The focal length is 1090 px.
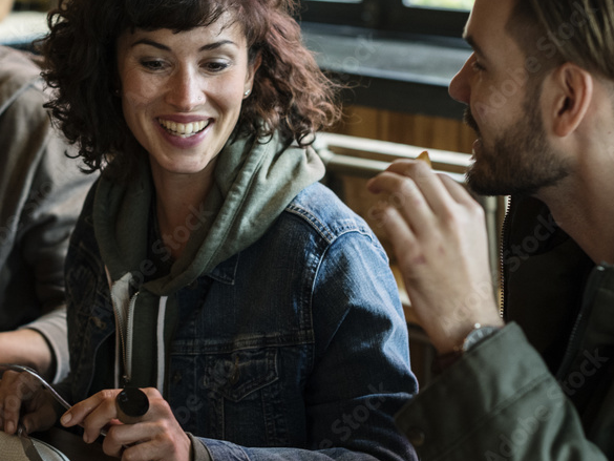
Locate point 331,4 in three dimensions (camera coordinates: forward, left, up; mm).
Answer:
(3385, -73, 694)

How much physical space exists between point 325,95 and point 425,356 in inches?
33.8

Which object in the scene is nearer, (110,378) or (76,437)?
(76,437)

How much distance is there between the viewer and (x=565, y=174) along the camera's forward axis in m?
1.19

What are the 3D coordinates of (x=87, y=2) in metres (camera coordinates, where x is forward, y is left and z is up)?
(1.62, 0.33, 0.34)

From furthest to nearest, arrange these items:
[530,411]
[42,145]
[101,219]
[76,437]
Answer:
1. [42,145]
2. [101,219]
3. [76,437]
4. [530,411]

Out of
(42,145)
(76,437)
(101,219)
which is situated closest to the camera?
(76,437)

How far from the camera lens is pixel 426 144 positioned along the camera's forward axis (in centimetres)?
286

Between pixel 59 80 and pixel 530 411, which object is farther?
pixel 59 80

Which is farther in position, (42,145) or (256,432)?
(42,145)

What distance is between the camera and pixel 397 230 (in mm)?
1094

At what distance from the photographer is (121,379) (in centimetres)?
162

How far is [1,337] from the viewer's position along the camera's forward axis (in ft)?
6.28

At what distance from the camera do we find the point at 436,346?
3.52 ft

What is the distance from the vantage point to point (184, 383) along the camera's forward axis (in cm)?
153

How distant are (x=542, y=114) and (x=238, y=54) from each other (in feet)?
1.85

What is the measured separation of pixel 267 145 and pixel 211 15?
0.20 metres

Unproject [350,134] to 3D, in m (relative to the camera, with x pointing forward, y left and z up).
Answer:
(3.04, -0.12, 0.26)

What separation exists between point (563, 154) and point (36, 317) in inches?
53.5

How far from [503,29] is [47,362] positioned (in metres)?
1.14

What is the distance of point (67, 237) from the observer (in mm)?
2158

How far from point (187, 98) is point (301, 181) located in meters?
0.20

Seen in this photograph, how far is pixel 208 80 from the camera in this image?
1564mm
